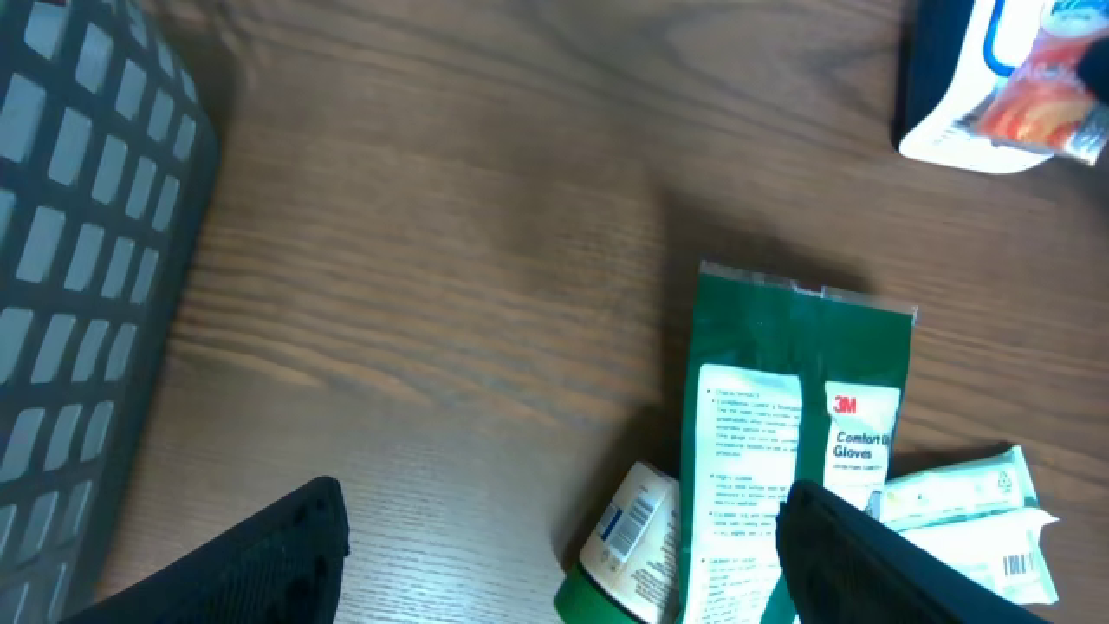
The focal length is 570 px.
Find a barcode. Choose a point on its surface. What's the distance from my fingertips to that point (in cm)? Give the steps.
Where the fingertips would meet: pixel (553, 512), depth: about 9.5 cm
Barcode: pixel (633, 520), depth: about 26.1 cm
Ahead = object depth - fingertip depth = 26.1 - 9.5 = 16.6 cm
Right of the fingertips: about 3.6 cm
Down from the fingertips: about 6.3 cm
Distance = sqrt(ahead^2 + right^2 + down^2) = sqrt(16.6^2 + 3.6^2 + 6.3^2) = 18.1 cm
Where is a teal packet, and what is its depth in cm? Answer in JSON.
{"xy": [799, 352], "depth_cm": 26.3}
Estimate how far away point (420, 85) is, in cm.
33.8
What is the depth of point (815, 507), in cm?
8.4
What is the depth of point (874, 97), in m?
0.360
